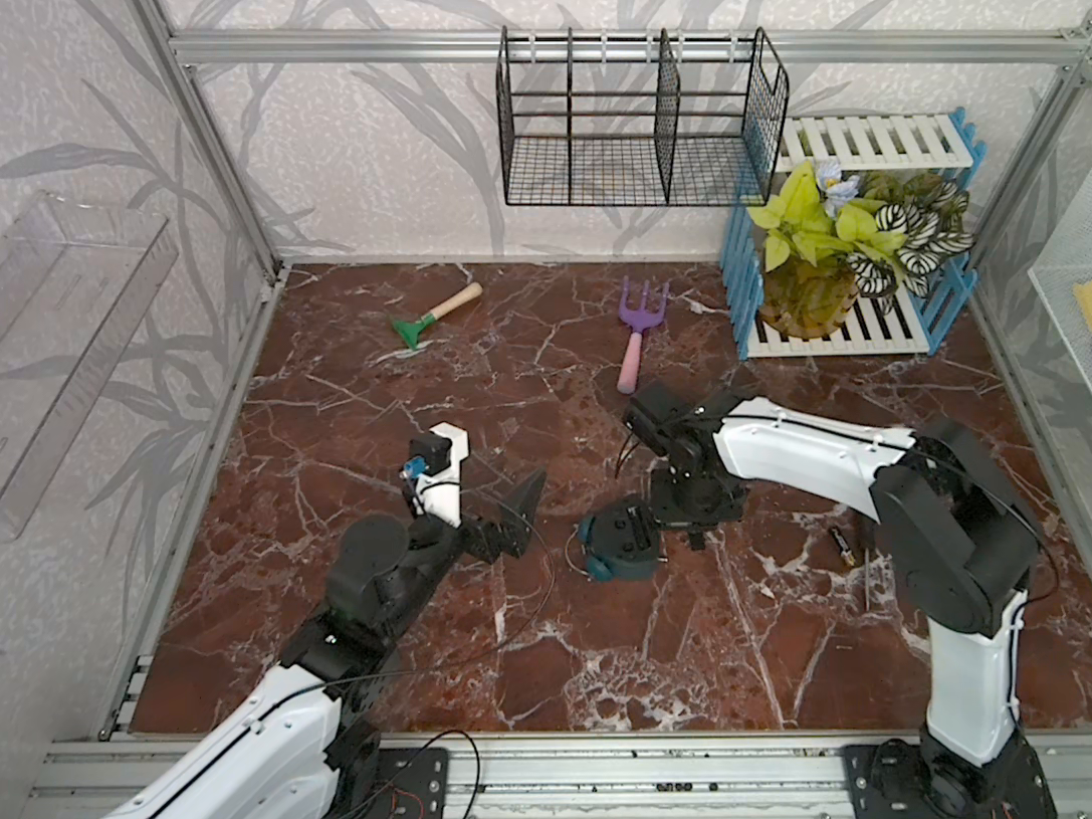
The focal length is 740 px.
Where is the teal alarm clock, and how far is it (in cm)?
(620, 544), 86.9 cm
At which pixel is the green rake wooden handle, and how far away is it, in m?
(414, 330), 1.143 m
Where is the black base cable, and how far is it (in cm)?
(458, 733), 72.1 cm
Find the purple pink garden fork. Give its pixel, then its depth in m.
(637, 319), 1.155 m
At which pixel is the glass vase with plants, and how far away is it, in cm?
(830, 234), 93.9 cm
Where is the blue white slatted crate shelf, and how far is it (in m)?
(918, 324), 1.124 m
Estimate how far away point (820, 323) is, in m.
1.115
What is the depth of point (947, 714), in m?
0.632
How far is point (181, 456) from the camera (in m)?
1.030
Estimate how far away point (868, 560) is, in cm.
90.2
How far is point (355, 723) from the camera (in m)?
0.618
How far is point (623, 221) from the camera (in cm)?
121.8
